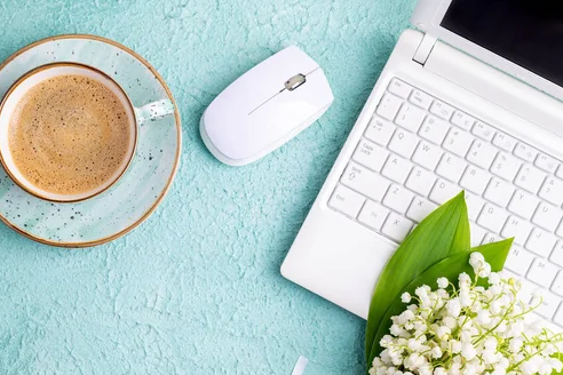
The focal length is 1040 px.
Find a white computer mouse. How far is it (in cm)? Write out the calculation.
Location: (266, 108)
Edge pixels: (208, 149), (320, 69)
Size in pixels = √((320 - 208)² + (149 - 69)²) = 138 px
True size ≈ 9.2 cm
Depth = focal length · true size / size in pixels = 1040 · 9.2 / 138 = 69.3 cm
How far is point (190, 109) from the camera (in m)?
0.719
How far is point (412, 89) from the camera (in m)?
0.709
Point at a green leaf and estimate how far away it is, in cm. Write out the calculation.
Location: (418, 258)
Edge pixels: (366, 360), (465, 200)
Size in pixels = √((465 - 366)² + (360 - 200)²) = 188 px
True size ≈ 12.6 cm
Depth = focal length · true size / size in pixels = 1040 · 12.6 / 188 = 69.7 cm
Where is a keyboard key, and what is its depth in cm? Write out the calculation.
Location: (365, 181)
Edge pixels: (345, 172), (385, 191)
Size in pixels = √((385 - 345)² + (191 - 172)²) = 44 px
True size ≈ 3.0 cm
Depth = focal length · true size / size in pixels = 1040 · 3.0 / 44 = 70.9 cm
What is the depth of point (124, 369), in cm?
71.8
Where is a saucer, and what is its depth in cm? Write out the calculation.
Location: (96, 208)
Edge pixels: (34, 240), (126, 48)
Size in pixels = √((126 - 34)² + (240 - 48)²) = 213 px
True size ≈ 14.3 cm
Depth = focal length · true size / size in pixels = 1040 · 14.3 / 213 = 69.8 cm
